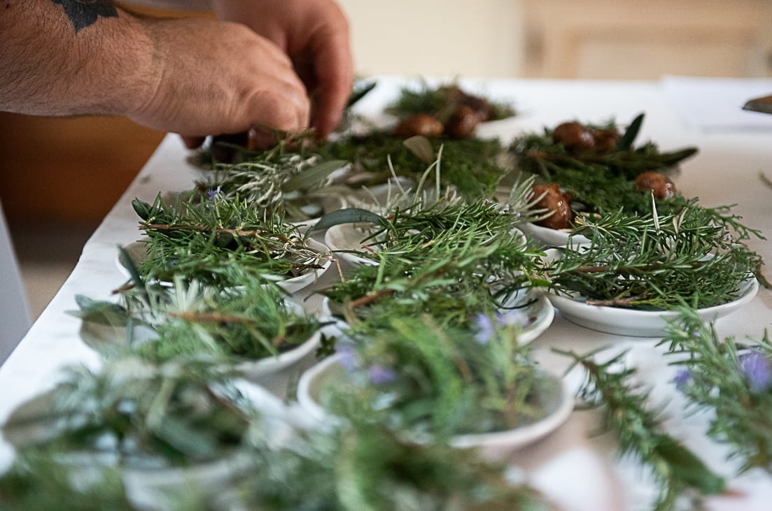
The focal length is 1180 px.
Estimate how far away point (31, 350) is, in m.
0.683
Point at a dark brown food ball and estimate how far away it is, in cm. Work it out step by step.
Location: (419, 126)
Endpoints: (395, 128), (441, 126)
Span in pixels = sqrt((441 - 395)^2 + (128 - 126)^2) = 46 px
Actual span: about 4.4 cm
Depth = focal length * actual span / span in pixels = 1180 * 4.4 / 46 = 112.9 cm
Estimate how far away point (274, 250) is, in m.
0.739
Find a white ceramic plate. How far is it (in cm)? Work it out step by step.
Location: (480, 442)
Endpoints: (297, 391), (561, 423)
Span in pixels = sqrt((561 - 297)^2 + (423 - 391)^2) = 266 px
Actual span: about 13.4 cm
Depth = focal length * actual span / span in pixels = 1180 * 13.4 / 266 = 59.4 cm
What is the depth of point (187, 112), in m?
0.974
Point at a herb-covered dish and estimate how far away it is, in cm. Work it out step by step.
Location: (441, 385)
Endpoints: (302, 376), (571, 397)
Span in pixels = sqrt((571 - 302)^2 + (397 - 376)^2) = 270 px
Actual span: about 13.3 cm
Depth = focal length * actual span / span in pixels = 1180 * 13.3 / 270 = 58.1 cm
